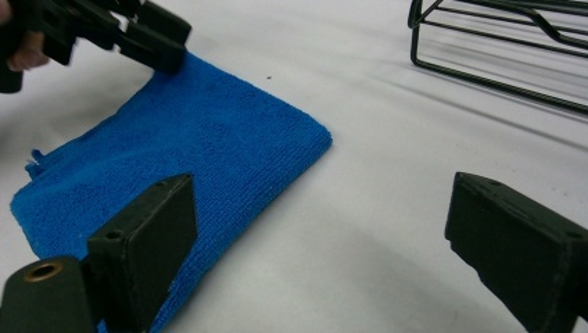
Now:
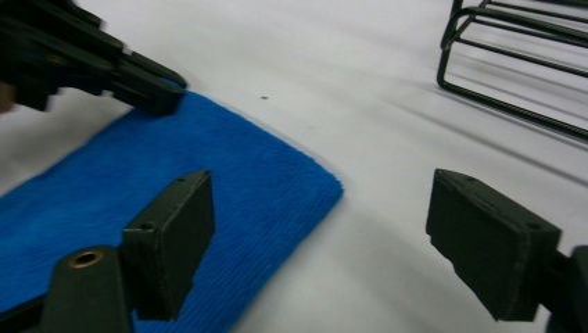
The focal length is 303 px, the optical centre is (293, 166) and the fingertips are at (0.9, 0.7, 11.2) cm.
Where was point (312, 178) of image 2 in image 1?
[307, 128]
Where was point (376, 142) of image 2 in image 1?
[361, 106]
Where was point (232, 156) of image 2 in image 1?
[241, 113]
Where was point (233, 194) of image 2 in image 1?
[243, 139]
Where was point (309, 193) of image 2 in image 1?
[305, 138]
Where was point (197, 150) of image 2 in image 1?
[212, 111]
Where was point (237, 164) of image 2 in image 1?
[247, 122]
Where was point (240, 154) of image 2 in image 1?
[248, 111]
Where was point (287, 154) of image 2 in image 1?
[288, 110]
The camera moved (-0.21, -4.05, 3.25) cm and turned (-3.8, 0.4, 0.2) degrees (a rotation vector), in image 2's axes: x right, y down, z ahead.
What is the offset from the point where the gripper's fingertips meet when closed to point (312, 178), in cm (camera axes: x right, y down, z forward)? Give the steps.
Same point in image 1: (307, 128)
Lens distortion: small
Without the rotation = (307, 128) rotated by (3.8, -0.4, -0.2) degrees = (305, 107)
Parallax in y = 107 - 178 = -71 px
Pixels from centre = 107 - 166 = -59 px
Depth = (focal length * move down - pixels from centre * move ahead) / parallax = (303 * (-4.05) - (-59) * 3.25) / (-71) = (-1227.15 - (-191.75)) / (-71) = -1035.4 / (-71) = 14.6 cm
Right of the camera = (x - centre x) * depth / focal length = (312 - 293) * 14.6 / 303 = 0.9 cm
Down from the camera = (y - centre y) * depth / focal length = (178 - 166) * 14.6 / 303 = 0.6 cm
Offset = (right, down, depth) - fingertips = (0.9, 0.6, 14.6) - (0.9, 0.7, 11.2) = (0.0, -0.1, 3.4) cm
Would the fingertips close on that exact spot? no
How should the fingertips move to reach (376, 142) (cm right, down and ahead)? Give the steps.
Same point in image 1: (361, 106)
Lens distortion: small
Without the rotation = (361, 106) rotated by (3.8, -0.4, -0.2) degrees = (360, 85)
Parallax in y = 85 - 142 = -57 px
Pixels from centre = 85 - 166 = -81 px
Depth = (focal length * move down - pixels from centre * move ahead) / parallax = (303 * (-4.05) - (-81) * 3.25) / (-57) = (-1227.15 - (-263.25)) / (-57) = -963.9 / (-57) = 16.9 cm
Right of the camera = (x - centre x) * depth / focal length = (376 - 293) * 16.9 / 303 = 4.6 cm
Down from the camera = (y - centre y) * depth / focal length = (142 - 166) * 16.9 / 303 = -1.3 cm
Offset = (right, down, depth) - fingertips = (4.6, -1.3, 16.9) - (0.9, 0.7, 11.2) = (3.7, -2.0, 5.7) cm
Would the fingertips close on that exact spot? no
